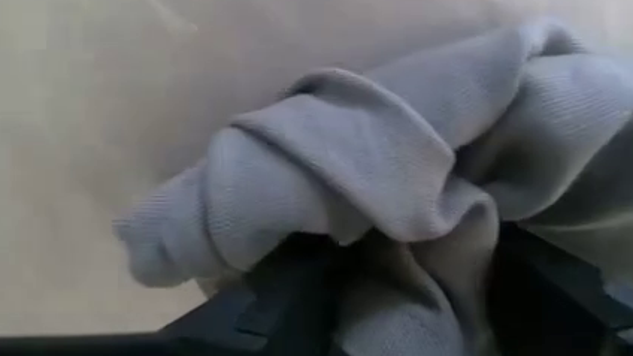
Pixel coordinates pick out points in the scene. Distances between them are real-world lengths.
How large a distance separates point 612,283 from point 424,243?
0.094 ft

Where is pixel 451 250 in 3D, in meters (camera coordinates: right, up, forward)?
(0.023, -0.012, 0.080)

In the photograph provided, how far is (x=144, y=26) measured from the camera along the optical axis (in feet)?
0.27

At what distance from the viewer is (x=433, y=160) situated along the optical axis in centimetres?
7.3

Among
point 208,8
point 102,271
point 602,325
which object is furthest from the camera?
point 102,271

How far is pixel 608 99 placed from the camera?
70 millimetres

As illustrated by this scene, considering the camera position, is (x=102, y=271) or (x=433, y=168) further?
(x=102, y=271)

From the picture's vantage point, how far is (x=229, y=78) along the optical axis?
0.284ft

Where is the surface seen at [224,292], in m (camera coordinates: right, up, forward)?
(-0.013, -0.016, 0.073)

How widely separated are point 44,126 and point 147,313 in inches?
1.71

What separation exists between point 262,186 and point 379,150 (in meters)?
0.02

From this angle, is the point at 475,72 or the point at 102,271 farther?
the point at 102,271

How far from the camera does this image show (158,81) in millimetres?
86

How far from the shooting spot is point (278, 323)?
6.5cm

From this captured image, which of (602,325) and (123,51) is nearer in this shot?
(602,325)

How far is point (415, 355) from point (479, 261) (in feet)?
0.06

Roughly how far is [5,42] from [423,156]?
6.9 cm

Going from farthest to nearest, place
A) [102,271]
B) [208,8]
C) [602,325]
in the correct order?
[102,271], [208,8], [602,325]

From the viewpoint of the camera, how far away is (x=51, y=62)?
84 mm

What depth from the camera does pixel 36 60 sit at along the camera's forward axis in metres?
0.08

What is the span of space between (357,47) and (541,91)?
0.03 m

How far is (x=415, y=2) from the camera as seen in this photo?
8.3 cm

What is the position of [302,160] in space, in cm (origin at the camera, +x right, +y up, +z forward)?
(-0.2, 0.3, 7.5)
